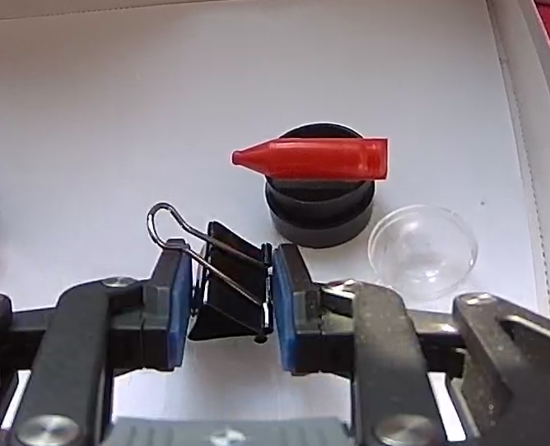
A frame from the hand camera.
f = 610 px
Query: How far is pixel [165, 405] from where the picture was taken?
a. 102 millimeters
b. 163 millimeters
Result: b.
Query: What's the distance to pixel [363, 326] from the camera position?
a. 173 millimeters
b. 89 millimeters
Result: b.
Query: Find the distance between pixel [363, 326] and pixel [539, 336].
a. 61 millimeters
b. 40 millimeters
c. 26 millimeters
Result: c.
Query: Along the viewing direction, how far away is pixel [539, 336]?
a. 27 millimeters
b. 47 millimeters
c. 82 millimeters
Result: c.
